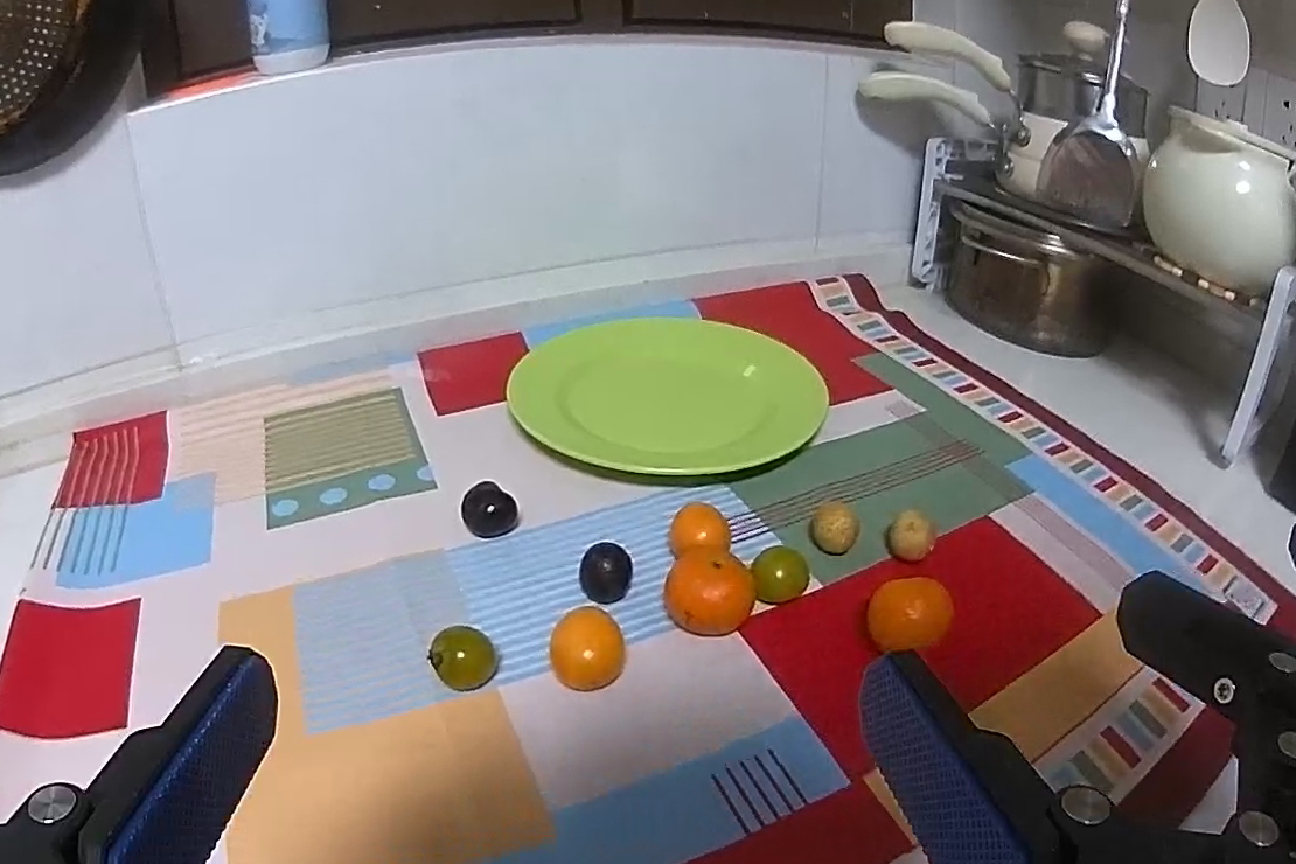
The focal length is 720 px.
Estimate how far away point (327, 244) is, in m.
0.50
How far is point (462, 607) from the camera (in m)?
0.34
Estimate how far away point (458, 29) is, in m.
0.51
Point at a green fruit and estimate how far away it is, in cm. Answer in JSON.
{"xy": [461, 656], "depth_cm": 28.8}
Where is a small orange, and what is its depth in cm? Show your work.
Position in the image: (708, 583)
Opposite edges: (663, 592), (756, 592)
Apparent span = 756 − 663 = 93 px
True span ≈ 4.1 cm
Depth = focal length × true span ÷ apparent span = 720 × 4.1 ÷ 93 = 31.7 cm
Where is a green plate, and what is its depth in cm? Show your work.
Position in the image: (649, 392)
Opposite edges: (507, 397), (828, 397)
Apparent span = 828 − 507 = 321 px
True span ≈ 21.7 cm
Depth = focal length × true span ÷ apparent span = 720 × 21.7 ÷ 321 = 48.7 cm
